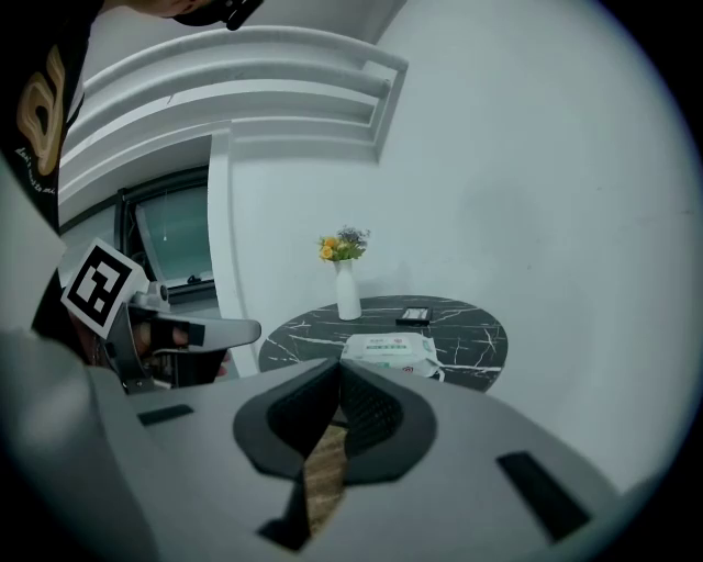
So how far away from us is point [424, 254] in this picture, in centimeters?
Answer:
81.0 centimeters
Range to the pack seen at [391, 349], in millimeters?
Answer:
298 millimeters
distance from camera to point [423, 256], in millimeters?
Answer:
821 millimeters
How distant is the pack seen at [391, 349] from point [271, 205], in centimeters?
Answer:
87.3 centimeters
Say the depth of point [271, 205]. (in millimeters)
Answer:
793 millimeters
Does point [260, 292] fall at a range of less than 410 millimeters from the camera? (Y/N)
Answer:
N
